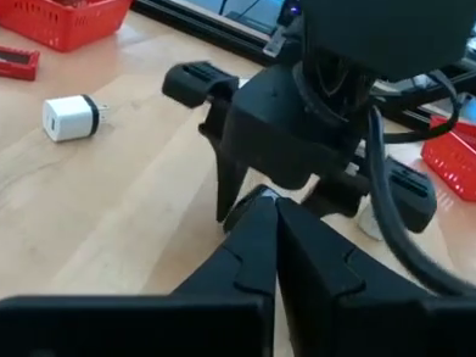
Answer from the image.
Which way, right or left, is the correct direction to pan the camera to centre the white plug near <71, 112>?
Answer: Left
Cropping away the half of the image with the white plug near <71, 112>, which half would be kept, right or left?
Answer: Right
